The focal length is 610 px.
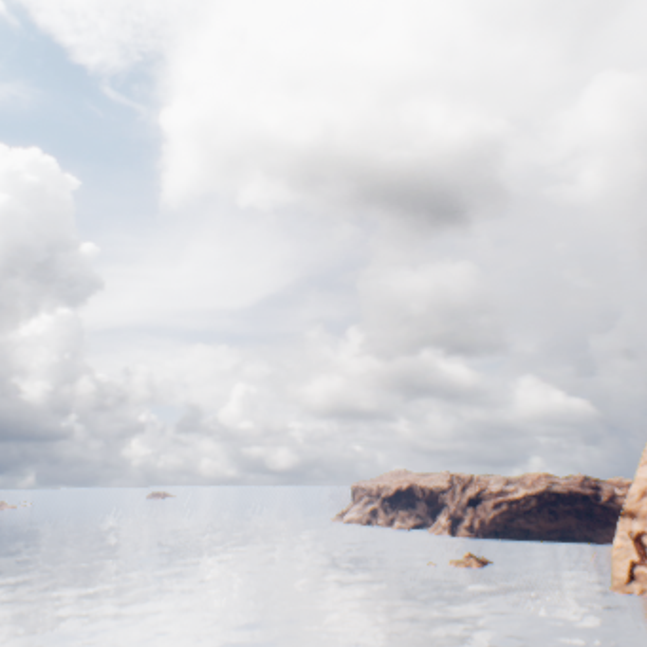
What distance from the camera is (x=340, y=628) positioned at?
87992mm

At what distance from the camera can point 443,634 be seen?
86795 millimetres

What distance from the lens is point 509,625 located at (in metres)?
92.5

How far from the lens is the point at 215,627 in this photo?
3429 inches

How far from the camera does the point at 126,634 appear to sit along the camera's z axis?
8216 centimetres

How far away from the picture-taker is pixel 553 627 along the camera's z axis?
9212 centimetres

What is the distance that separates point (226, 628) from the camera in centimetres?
8638

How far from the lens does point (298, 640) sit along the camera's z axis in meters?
82.3

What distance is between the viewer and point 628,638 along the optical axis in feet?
288
